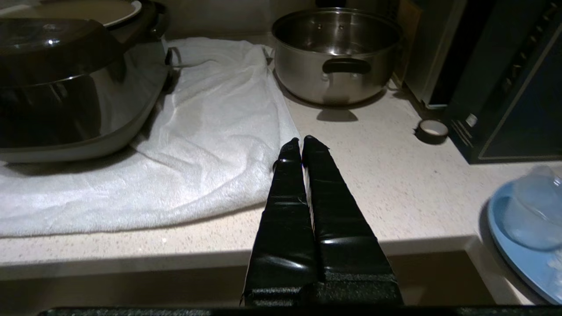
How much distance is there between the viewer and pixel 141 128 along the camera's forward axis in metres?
0.492

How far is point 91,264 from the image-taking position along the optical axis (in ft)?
1.159

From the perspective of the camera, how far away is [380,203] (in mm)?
392

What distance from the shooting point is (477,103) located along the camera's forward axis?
434 mm

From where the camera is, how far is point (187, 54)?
68.4 cm

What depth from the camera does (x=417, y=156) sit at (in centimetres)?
45.9

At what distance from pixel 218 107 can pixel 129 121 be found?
17.5 centimetres

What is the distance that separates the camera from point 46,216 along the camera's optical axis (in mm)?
379

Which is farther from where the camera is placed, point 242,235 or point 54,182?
point 54,182

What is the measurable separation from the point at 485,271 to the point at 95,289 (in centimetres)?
50.6

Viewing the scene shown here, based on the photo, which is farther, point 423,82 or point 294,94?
point 294,94

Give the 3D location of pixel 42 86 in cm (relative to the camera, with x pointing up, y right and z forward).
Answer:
(8.2, -26.4, 32.4)

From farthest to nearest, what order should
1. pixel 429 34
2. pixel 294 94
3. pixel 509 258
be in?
pixel 294 94, pixel 429 34, pixel 509 258

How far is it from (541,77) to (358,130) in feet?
0.807

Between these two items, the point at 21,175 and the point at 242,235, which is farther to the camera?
the point at 21,175

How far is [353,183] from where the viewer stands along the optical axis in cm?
41.7

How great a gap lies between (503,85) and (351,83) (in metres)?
0.217

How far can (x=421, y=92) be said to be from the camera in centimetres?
51.5

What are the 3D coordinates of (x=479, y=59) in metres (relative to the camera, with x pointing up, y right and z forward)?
(0.149, 0.300, 0.421)

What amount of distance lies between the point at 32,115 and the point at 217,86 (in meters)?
0.326

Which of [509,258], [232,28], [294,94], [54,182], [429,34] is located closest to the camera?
[509,258]

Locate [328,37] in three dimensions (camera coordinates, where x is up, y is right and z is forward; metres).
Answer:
(0.283, 0.116, 0.660)

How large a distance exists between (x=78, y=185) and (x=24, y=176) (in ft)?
0.293
